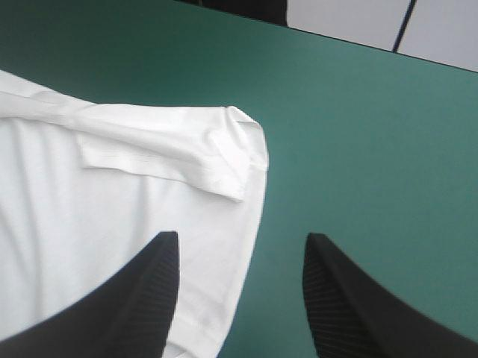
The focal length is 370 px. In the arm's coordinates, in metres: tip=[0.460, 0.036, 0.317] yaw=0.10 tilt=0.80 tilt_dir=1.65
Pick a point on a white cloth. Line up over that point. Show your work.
White cloth: pixel (98, 178)
Where the gripper would land: (229, 306)
Error right in the image ≈ -0.138 m
Error up in the image ≈ 0.119 m
Image right, in the arm's axes = (cos(yaw), sin(yaw)) = (cos(0.10), sin(0.10)) = (0.995, 0.100)
Image up, in the arm's axes = (-sin(yaw), cos(yaw)) = (-0.100, 0.995)
Move = error right · image right + error up · image up = -0.138 · (0.995, 0.100) + 0.119 · (-0.100, 0.995) = (-0.149, 0.105) m
Goal = tip + move = (0.460, 0.036) + (-0.149, 0.105) = (0.311, 0.141) m
Length of the move = √((-0.149)² + 0.105²) = 0.182 m
Lined up before moving (within 0.02 m)? 0.182 ≥ 0.02, so no
